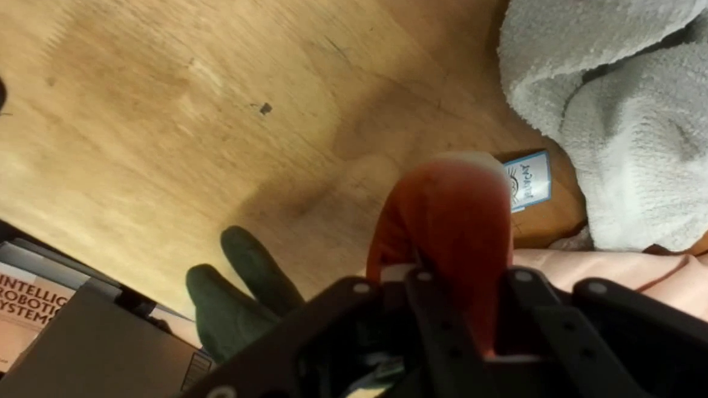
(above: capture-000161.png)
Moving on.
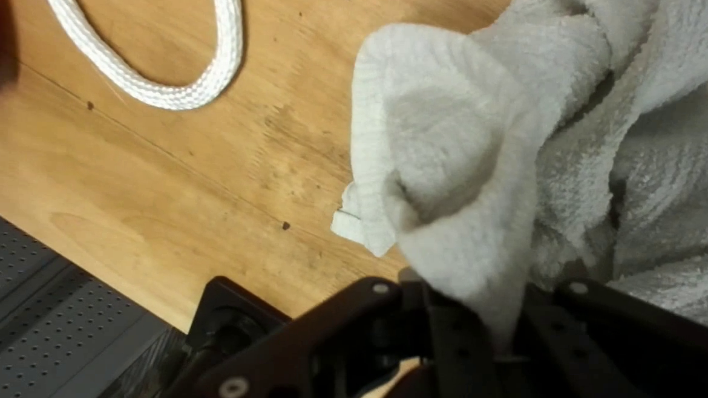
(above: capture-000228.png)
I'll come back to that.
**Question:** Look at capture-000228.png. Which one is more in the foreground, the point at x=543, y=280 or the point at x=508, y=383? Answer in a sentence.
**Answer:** Between the point at x=508, y=383 and the point at x=543, y=280, the nearer to the camera turns out to be the point at x=508, y=383.

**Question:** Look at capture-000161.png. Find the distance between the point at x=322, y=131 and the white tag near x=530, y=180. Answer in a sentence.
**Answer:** In the real scene, the point at x=322, y=131 and the white tag near x=530, y=180 are separated by 0.119 metres, point to point.

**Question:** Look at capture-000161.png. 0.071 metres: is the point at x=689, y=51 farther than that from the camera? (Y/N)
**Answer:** Y

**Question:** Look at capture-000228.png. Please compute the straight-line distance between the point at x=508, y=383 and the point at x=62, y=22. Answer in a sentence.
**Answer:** The 3D distance between the point at x=508, y=383 and the point at x=62, y=22 comes to 0.303 metres.

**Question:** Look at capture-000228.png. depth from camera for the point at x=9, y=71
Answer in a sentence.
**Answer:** The point at x=9, y=71 has a depth from the camera of 0.310 metres.

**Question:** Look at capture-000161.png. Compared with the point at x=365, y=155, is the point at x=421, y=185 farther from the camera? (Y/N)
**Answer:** N

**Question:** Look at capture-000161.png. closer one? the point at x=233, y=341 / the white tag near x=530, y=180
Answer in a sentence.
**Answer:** Of the point at x=233, y=341 and the white tag near x=530, y=180, the one in front from the camera's view is the point at x=233, y=341.

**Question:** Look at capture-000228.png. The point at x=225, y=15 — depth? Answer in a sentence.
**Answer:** From where the picture was taken, the point at x=225, y=15 is about 0.229 metres away.

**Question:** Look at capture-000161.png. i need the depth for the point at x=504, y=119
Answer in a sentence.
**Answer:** The range from the camera to the point at x=504, y=119 is 0.231 metres.

